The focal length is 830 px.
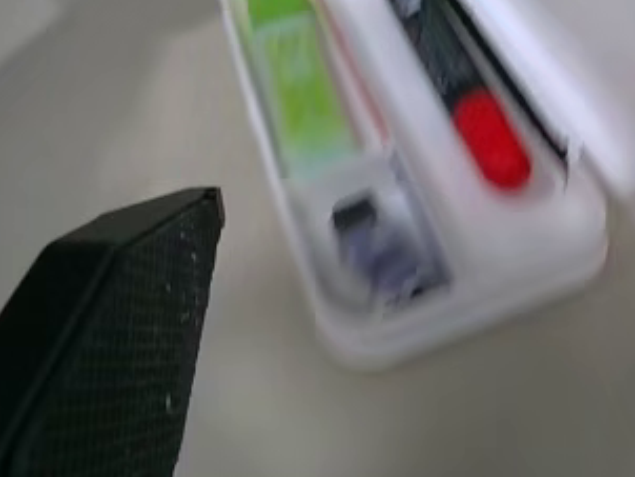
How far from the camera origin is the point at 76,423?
0.068m

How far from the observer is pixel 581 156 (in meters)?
0.262

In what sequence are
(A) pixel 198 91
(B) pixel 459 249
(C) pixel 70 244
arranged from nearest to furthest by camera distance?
(C) pixel 70 244
(B) pixel 459 249
(A) pixel 198 91

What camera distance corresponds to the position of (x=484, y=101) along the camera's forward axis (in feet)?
0.864

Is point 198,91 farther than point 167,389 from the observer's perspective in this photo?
Yes

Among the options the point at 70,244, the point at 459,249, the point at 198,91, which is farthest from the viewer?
the point at 198,91

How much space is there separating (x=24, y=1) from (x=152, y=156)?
147 millimetres

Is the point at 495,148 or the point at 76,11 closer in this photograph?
the point at 495,148

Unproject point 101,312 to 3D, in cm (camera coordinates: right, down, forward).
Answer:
(-1.7, 0.6, 7.2)

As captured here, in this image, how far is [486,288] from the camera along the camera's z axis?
9.44 inches

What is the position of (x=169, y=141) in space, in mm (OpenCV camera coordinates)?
(-55, -37, 327)

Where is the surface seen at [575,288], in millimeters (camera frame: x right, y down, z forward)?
(74, 15, 235)

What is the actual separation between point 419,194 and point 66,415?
21.2cm

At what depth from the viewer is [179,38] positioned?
36.7 centimetres

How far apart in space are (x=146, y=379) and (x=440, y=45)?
233 millimetres

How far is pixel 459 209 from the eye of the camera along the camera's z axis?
0.263m

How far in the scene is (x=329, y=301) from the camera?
9.93 inches

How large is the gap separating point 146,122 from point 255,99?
5.4 cm

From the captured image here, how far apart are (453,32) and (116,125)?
0.451 feet

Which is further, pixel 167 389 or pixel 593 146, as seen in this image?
pixel 593 146

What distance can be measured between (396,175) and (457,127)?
0.027 metres

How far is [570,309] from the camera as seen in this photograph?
231 millimetres

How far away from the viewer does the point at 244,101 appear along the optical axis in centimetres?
33.1
